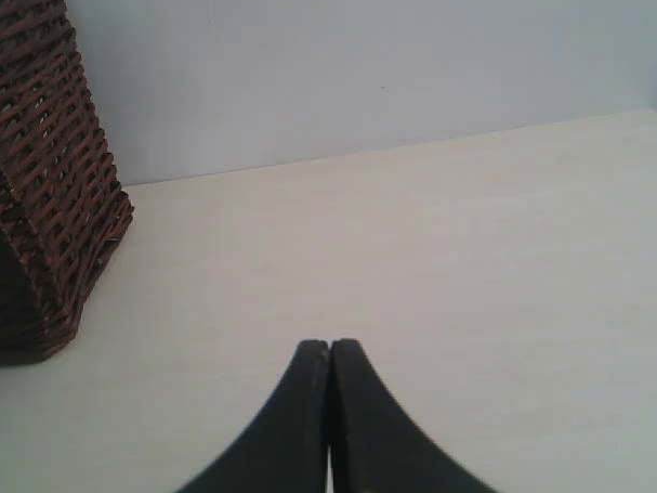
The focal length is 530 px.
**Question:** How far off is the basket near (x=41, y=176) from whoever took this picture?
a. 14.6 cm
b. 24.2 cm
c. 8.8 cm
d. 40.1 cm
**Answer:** d

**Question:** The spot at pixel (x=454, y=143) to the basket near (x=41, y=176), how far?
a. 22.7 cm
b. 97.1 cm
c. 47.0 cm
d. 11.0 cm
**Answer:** c

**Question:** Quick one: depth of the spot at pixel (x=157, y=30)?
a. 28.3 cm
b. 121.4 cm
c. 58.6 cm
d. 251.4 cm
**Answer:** c

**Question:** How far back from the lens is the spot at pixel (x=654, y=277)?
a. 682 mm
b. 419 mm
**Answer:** b

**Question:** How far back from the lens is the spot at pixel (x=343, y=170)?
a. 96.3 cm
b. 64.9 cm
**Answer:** b

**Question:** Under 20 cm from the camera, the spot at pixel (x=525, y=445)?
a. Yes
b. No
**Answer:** b

